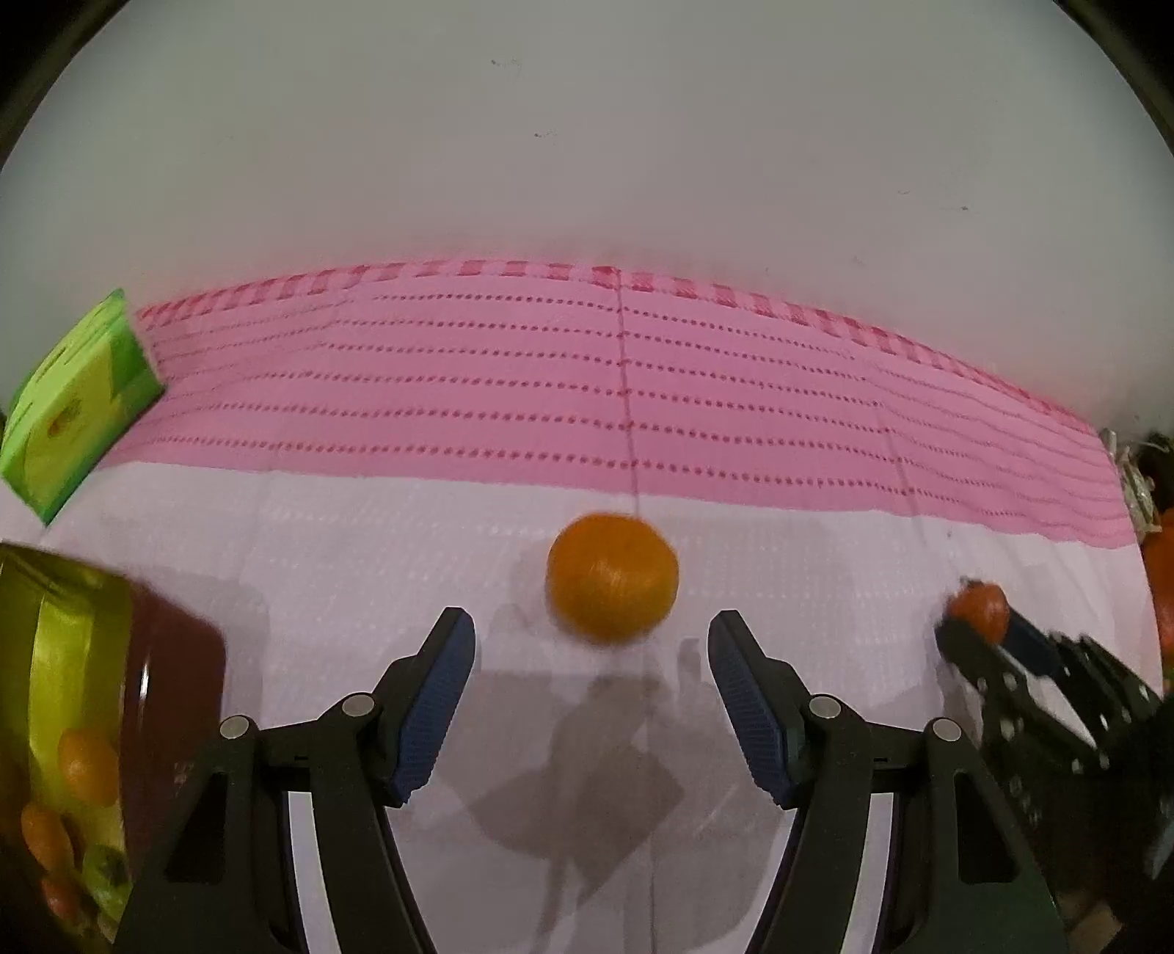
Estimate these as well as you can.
Q1. Is the orange fruit @ (613, 574)'s width bigger than 0.96 inches? Return JSON.
A1. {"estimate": true}

Q2. what depth is the orange fruit @ (613, 574) at
I need it in inches. No need to be exact. Return JSON.
A2. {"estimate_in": 5}

